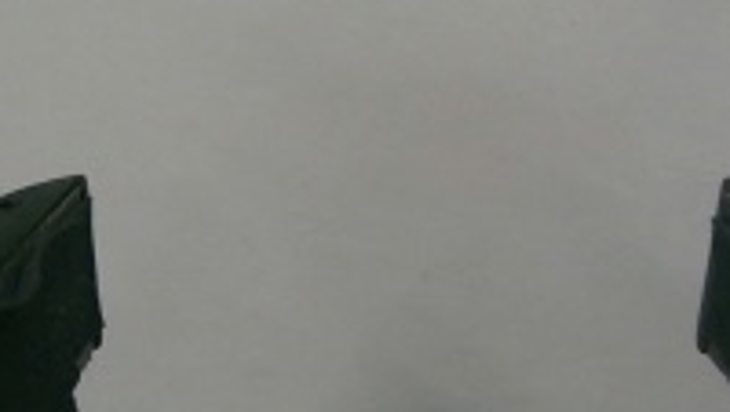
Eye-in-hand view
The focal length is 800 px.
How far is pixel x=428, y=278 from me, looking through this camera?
about 167 mm
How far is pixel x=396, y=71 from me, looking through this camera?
about 197 mm
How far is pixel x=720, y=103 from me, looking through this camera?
about 192 mm
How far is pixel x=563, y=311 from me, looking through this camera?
about 163 mm
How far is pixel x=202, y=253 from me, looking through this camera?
about 170 mm
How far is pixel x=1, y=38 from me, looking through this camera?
about 202 mm
